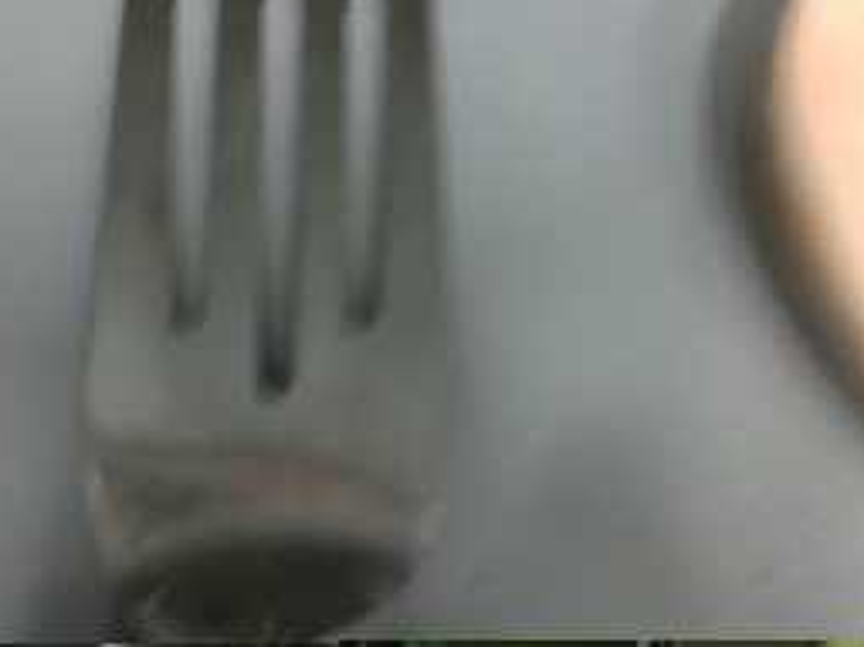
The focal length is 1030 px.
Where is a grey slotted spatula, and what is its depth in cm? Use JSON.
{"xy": [276, 364], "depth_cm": 12.4}
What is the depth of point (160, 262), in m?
0.123
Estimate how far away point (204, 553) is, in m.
0.113
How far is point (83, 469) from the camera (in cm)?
11.8
